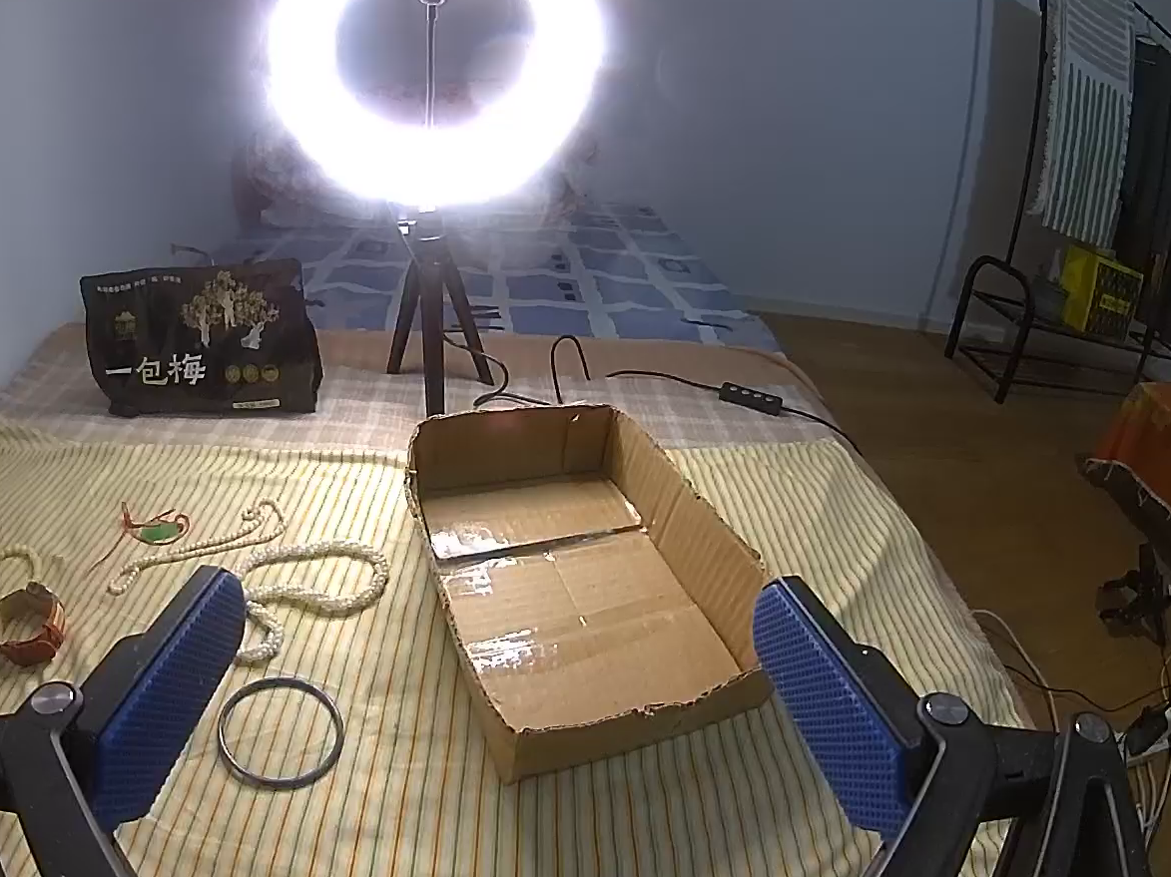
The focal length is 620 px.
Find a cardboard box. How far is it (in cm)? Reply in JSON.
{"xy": [597, 597], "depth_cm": 37.8}
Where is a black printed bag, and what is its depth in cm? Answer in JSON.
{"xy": [181, 340], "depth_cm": 53.4}
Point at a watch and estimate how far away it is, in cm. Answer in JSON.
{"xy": [37, 602], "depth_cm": 31.3}
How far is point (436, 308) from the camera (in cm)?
55.7
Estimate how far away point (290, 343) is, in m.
0.548
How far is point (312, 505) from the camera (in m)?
0.453
